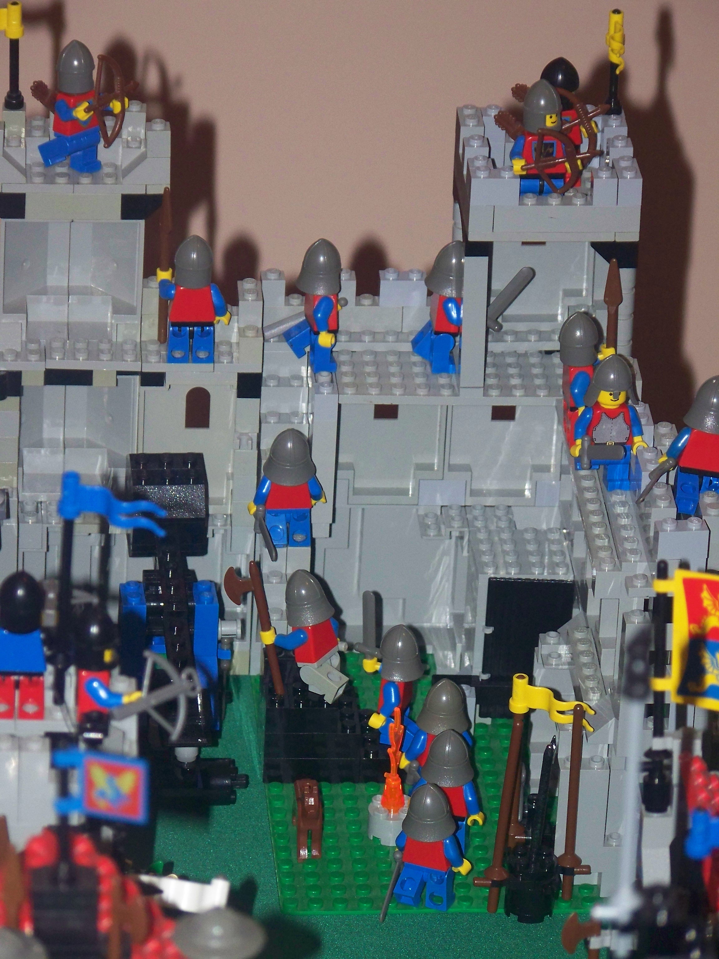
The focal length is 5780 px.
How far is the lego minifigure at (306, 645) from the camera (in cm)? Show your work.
Edges: (303, 569), (328, 703)
True size: about 4.5 cm
Size in pixels = sqrt((328 - 303)^2 + (703 - 569)^2) = 136 px
Depth = focal length * true size / size in pixels = 5780 * 4.5 / 136 = 191.2 cm
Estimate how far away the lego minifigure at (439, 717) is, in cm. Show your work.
Edges: (455, 683), (420, 765)
True size: about 2.9 cm
Size in pixels = sqrt((455 - 420)^2 + (765 - 683)^2) = 89 px
Depth = focal length * true size / size in pixels = 5780 * 2.9 / 89 = 188.3 cm
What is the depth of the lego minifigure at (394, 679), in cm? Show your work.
Edges: (406, 627), (388, 745)
True size: about 4.0 cm
Size in pixels = sqrt((406 - 388)^2 + (745 - 627)^2) = 119 px
Depth = focal length * true size / size in pixels = 5780 * 4.0 / 119 = 194.3 cm
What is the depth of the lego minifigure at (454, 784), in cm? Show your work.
Edges: (446, 730), (465, 851)
True size: about 4.0 cm
Size in pixels = sqrt((465 - 446)^2 + (851 - 730)^2) = 122 px
Depth = focal length * true size / size in pixels = 5780 * 4.0 / 122 = 189.5 cm
